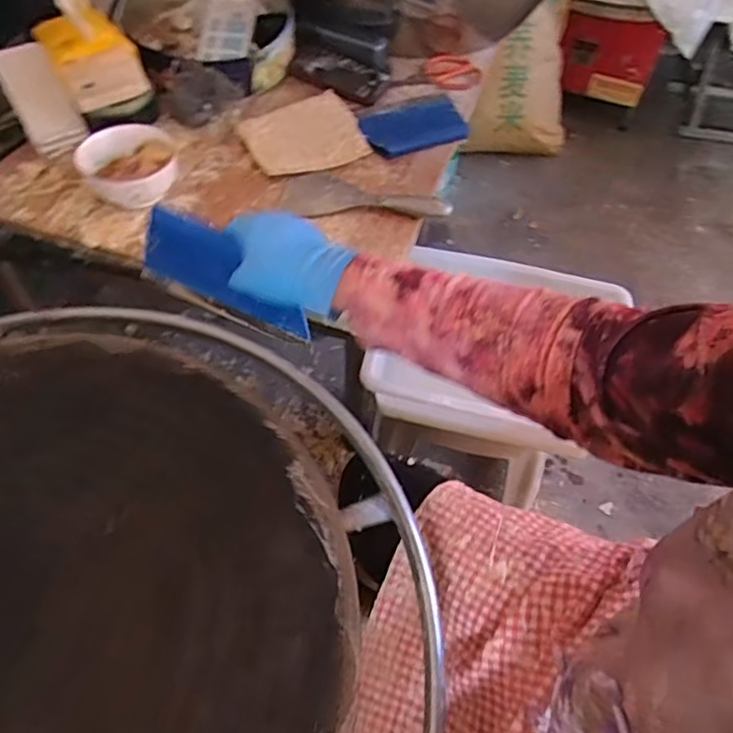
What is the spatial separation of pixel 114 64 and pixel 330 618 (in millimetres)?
746

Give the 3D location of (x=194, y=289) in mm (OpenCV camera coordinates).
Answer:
(-178, -80, 616)

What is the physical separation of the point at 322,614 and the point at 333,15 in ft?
3.070

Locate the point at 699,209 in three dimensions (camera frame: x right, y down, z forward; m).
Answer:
(0.910, -0.430, 1.630)

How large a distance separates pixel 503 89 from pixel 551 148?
24.8 centimetres

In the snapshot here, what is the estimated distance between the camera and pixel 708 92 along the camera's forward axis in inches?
73.90

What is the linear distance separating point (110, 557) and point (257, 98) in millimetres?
719

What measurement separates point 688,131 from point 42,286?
5.981 ft

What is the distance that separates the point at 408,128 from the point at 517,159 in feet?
3.421

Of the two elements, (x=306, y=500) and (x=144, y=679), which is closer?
(x=144, y=679)

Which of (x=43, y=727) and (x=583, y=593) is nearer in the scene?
(x=43, y=727)

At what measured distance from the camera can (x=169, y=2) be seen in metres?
1.063

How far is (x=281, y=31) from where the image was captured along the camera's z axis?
1011 mm

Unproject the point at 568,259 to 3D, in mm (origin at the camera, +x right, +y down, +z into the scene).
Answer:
(541, -288, 1597)

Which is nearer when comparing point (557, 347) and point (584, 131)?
point (557, 347)

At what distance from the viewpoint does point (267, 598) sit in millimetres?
470

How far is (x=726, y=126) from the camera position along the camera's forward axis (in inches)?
70.93

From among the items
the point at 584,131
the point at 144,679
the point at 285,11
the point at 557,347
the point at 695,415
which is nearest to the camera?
the point at 695,415

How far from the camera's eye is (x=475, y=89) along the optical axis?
39.47 inches

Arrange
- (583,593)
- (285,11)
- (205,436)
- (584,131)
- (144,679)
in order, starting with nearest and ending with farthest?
(144,679)
(583,593)
(205,436)
(285,11)
(584,131)

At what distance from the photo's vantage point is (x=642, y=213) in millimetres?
1654

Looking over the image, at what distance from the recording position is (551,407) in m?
0.400

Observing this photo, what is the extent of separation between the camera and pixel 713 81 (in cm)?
189.1
